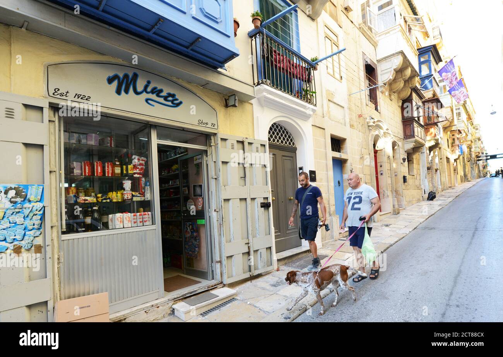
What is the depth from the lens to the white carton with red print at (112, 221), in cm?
401.2
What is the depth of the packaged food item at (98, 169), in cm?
408.2
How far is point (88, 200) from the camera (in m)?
3.857
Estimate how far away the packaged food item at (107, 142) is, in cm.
421.5
